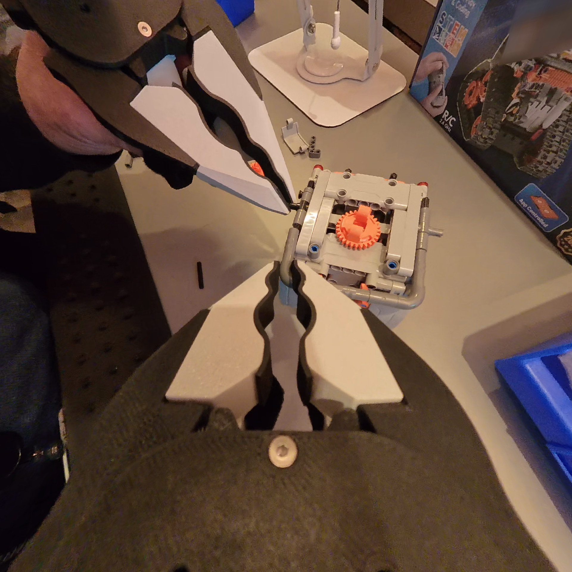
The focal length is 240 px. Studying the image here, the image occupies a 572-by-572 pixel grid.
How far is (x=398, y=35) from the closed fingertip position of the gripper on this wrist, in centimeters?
53.3

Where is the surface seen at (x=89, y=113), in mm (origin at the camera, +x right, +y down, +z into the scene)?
(-116, -102, 142)

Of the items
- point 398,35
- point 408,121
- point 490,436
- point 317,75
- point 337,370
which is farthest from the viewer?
point 398,35

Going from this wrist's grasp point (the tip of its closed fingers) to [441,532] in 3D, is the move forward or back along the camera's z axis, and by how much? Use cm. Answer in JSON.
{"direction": "back", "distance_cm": 11.3}

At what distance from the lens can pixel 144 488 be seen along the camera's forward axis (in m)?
0.044

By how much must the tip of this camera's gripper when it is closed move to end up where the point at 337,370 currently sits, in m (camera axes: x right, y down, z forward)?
(0.015, 0.040, -0.081)

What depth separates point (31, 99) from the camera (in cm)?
14.2

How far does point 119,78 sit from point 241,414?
6.36 inches

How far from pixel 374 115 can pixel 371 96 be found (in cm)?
3.4

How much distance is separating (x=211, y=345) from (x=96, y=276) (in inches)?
9.54

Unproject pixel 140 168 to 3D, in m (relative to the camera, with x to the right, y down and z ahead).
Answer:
(-0.196, -0.159, 0.324)

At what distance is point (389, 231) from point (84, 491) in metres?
0.169

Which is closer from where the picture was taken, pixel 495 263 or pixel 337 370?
pixel 337 370

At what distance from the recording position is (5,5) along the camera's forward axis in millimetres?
99

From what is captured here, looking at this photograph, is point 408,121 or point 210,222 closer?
point 210,222

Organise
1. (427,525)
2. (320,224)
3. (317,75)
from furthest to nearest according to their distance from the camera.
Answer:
(317,75) > (320,224) > (427,525)

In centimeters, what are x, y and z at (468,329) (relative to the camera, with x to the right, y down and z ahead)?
(17.8, 4.3, 23.4)

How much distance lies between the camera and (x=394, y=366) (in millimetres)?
72

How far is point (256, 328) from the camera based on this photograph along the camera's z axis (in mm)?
85

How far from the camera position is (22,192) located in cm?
29.8

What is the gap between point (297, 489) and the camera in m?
0.044

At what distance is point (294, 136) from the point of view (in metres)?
0.332

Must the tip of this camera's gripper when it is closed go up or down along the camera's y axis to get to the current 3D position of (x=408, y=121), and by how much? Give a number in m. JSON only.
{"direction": "up", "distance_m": 0.216}

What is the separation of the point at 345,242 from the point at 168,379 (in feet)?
0.410

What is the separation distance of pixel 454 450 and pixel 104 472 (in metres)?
0.075

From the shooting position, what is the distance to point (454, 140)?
32.1 centimetres

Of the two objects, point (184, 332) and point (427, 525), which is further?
point (184, 332)
